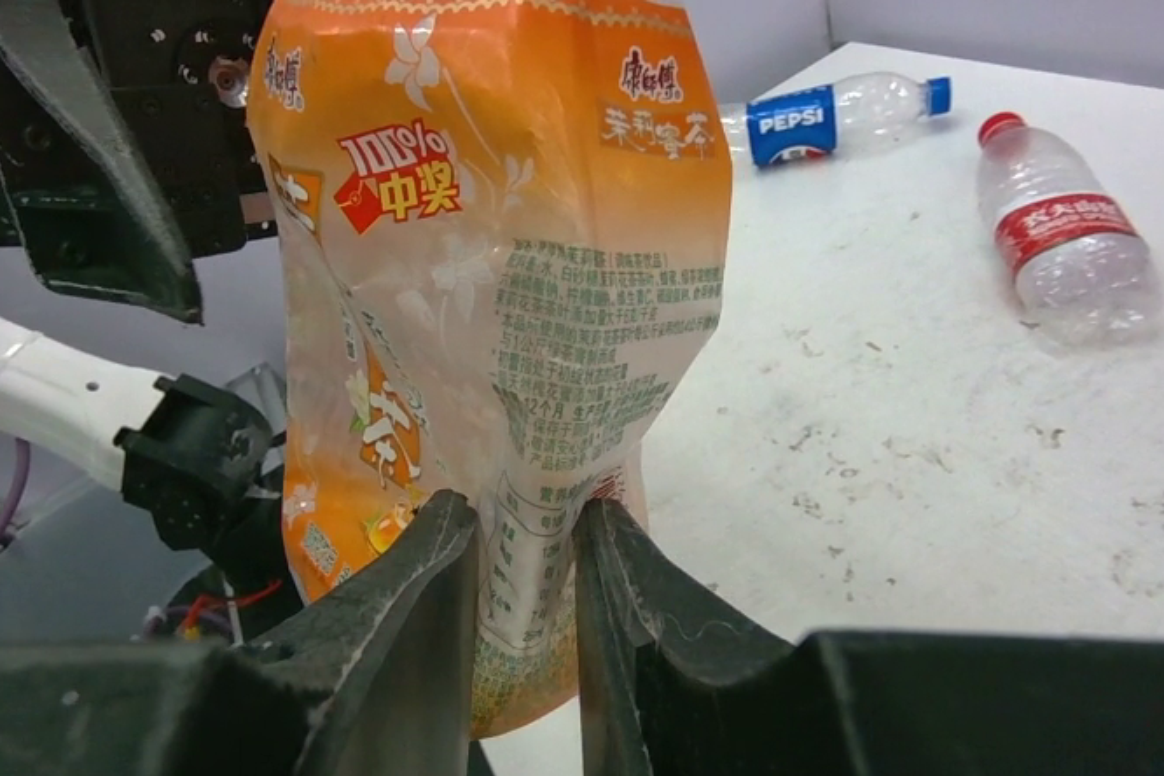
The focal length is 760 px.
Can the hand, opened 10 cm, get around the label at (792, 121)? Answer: Yes
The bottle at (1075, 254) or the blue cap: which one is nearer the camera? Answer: bottle
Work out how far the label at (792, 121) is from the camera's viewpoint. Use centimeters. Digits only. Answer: 67.4
